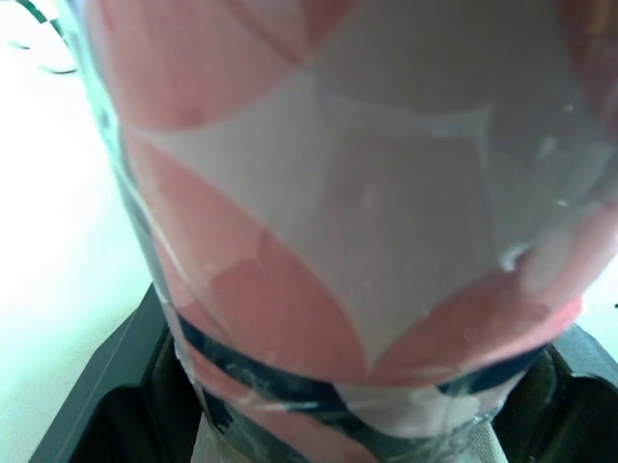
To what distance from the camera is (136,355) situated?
0.206 feet

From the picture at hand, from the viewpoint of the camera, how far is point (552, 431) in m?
0.06

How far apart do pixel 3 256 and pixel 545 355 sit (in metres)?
0.15

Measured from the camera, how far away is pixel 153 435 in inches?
2.52

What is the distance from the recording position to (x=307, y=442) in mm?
62

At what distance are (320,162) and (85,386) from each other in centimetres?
5.1

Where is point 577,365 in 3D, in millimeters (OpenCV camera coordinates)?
(44, 22, 61)

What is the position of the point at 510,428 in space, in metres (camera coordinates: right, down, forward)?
(0.037, 0.037, 0.069)

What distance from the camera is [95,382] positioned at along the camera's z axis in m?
0.06

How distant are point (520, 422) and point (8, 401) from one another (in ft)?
0.35

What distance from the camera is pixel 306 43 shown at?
0.04 m

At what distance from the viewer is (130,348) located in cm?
6.4

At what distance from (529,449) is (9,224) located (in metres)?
0.16

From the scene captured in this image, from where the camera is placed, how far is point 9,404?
3.29 inches

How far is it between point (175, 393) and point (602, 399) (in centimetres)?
7.0

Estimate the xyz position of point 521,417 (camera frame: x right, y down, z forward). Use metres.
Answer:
(0.038, 0.034, 0.068)

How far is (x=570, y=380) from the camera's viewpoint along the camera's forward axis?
0.06 meters
